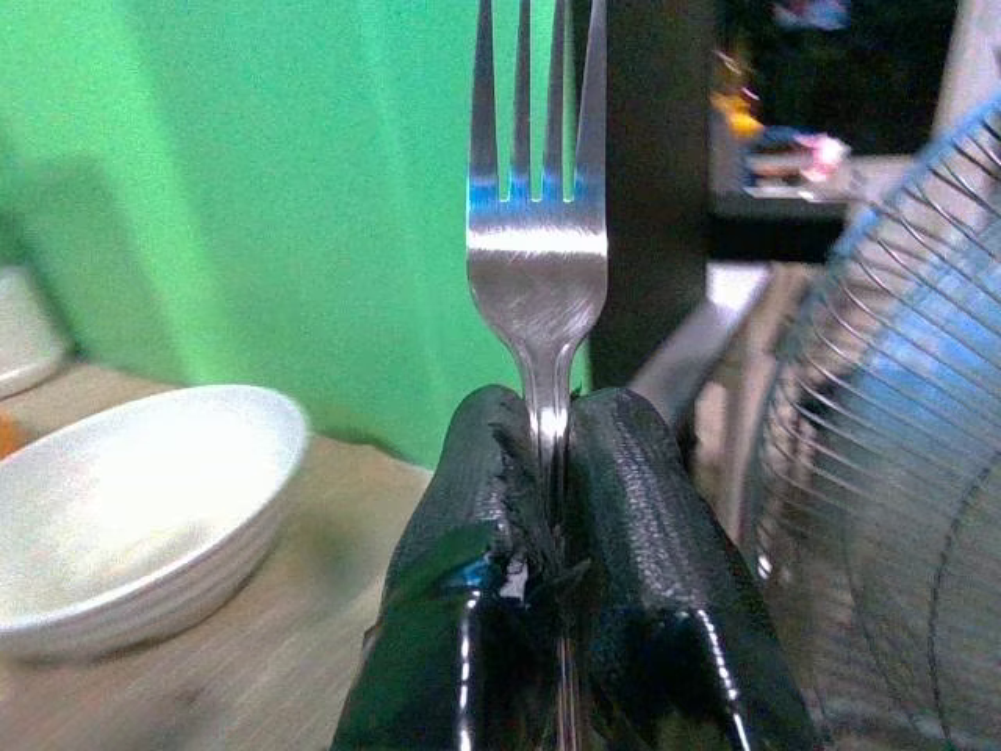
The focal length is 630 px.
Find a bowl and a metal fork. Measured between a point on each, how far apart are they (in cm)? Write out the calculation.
Bowl: pixel (141, 512), depth ≈ 30.7 cm
Metal fork: pixel (537, 258), depth ≈ 10.9 cm
Offset across the image ≈ 20.3 cm
Depth offset = 30.7 − 10.9 = 19.8 cm
Distance = √(offset across the image² + depth offset²) = √(20.3² + 19.8²) = 28.4 cm
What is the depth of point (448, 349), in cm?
26.4
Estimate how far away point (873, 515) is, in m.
0.220
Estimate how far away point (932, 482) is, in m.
0.205
